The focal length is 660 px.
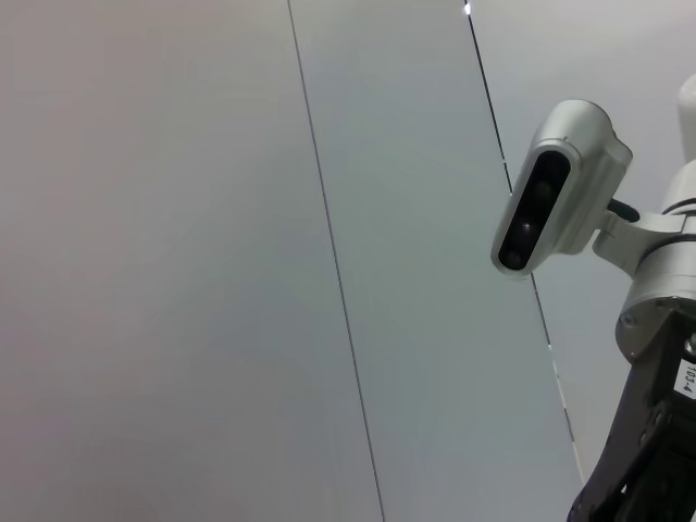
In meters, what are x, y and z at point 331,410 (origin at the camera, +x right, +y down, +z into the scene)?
(-0.008, 0.125, 0.565)

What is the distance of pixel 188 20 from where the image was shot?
562mm

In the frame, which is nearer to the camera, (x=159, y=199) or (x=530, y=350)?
(x=159, y=199)

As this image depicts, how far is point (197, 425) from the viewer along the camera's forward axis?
1.528ft

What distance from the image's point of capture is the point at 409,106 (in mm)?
787

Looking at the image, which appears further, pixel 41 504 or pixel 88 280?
pixel 88 280

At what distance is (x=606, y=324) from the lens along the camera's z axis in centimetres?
86.5

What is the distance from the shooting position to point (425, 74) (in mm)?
834

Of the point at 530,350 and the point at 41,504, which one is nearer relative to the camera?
the point at 41,504

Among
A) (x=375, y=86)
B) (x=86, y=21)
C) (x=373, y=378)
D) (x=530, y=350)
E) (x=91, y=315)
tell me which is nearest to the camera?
(x=91, y=315)

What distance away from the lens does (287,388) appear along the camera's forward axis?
0.534 metres

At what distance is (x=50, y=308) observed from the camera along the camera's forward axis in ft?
1.351

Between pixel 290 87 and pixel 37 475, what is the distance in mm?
405

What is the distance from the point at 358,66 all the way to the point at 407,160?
0.382 ft

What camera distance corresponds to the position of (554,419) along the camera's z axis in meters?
0.861

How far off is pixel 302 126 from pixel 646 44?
47.5cm

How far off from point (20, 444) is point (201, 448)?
0.400 ft

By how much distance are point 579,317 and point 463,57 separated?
0.390m

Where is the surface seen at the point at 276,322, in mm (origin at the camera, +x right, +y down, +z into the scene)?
(-53, 48, 543)

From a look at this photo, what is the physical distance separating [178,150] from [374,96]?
29.2 cm

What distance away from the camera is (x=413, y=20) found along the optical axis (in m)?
0.846

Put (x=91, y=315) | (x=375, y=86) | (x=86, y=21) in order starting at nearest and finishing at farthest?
1. (x=91, y=315)
2. (x=86, y=21)
3. (x=375, y=86)

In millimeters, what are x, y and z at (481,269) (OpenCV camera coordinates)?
(173, 7, 818)
